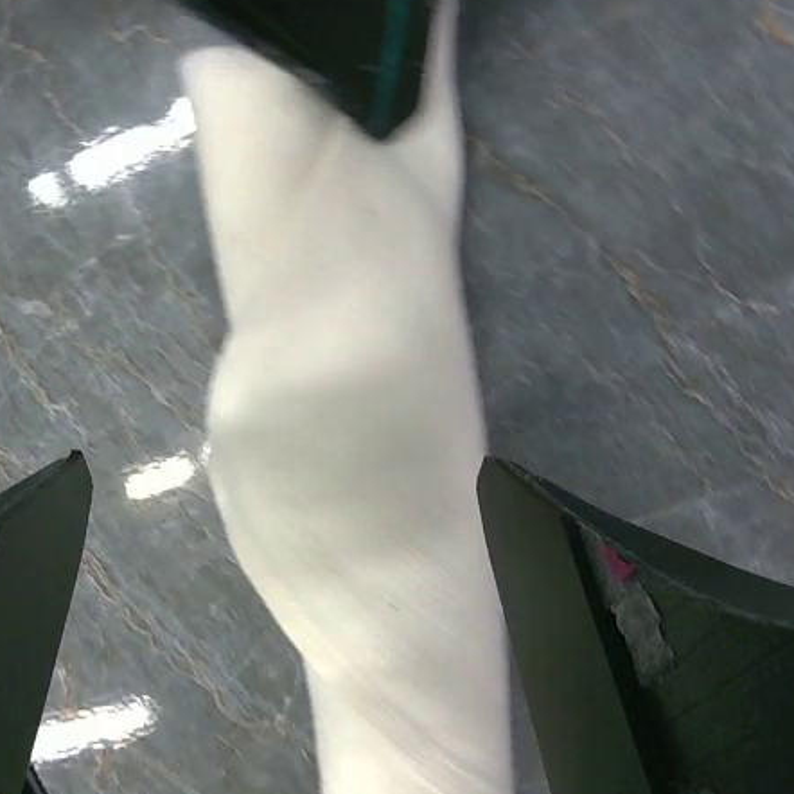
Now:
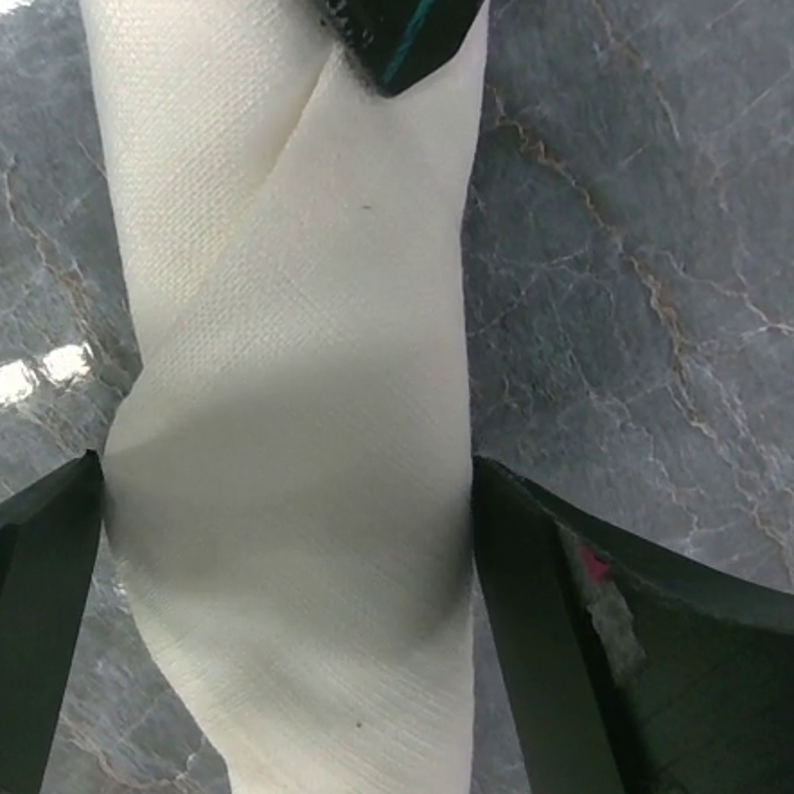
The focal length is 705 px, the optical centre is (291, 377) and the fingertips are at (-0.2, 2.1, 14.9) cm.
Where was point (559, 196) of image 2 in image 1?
[540, 213]
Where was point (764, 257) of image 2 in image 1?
[723, 248]
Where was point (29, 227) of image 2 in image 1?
[162, 262]
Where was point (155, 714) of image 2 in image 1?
[257, 655]
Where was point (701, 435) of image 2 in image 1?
[698, 403]
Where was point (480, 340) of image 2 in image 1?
[490, 327]
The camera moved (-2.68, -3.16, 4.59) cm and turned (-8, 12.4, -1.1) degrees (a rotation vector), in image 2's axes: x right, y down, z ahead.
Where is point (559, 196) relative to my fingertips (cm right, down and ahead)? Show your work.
Same point in image 1: (540, 213)
Lens distortion: small
Without the rotation = (540, 213) rotated by (8, -12.4, 1.1) degrees = (389, 120)
Shift in x = 389 − 559 = -170 px
Pixels from centre = 389 − 291 = 98 px
Depth = (focal length × move right − pixels from centre × move ahead) ÷ shift = (705 × (-2.68) − 98 × 4.59) ÷ (-170) = (-1889.4 − 449.82) ÷ (-170) = -2339.22 ÷ (-170) = 13.8 cm
Right of the camera = (x − centre x) × depth ÷ focal length = (559 − 291) × 13.8 ÷ 705 = 5.2 cm
Down from the camera = (y − centre y) × depth ÷ focal length = (196 − 377) × 13.8 ÷ 705 = -3.5 cm
From the fingertips = (right, down, depth) − fingertips = (5.2, -3.5, 13.8) − (-0.2, 2.1, 14.9) = (5.4, -5.6, -1.1) cm
Between the fingers? no
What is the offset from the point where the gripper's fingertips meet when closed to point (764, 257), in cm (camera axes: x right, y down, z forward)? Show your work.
Same point in image 1: (723, 248)
Lens distortion: small
Without the rotation = (723, 248) rotated by (8, -12.4, 1.1) degrees = (548, 168)
Shift in x = 548 − 764 = -216 px
Pixels from centre = 548 − 291 = 257 px
Depth = (focal length × move right − pixels from centre × move ahead) ÷ shift = (705 × (-2.68) − 257 × 4.59) ÷ (-216) = (-1889.4 − 1179.63) ÷ (-216) = -3069.03 ÷ (-216) = 14.2 cm
Right of the camera ≈ 9.7 cm
Down from the camera ≈ -2.4 cm
From the fingertips = (right, down, depth) − fingertips = (9.7, -2.4, 14.2) − (-0.2, 2.1, 14.9) = (9.9, -4.5, -0.7) cm
Between the fingers? no
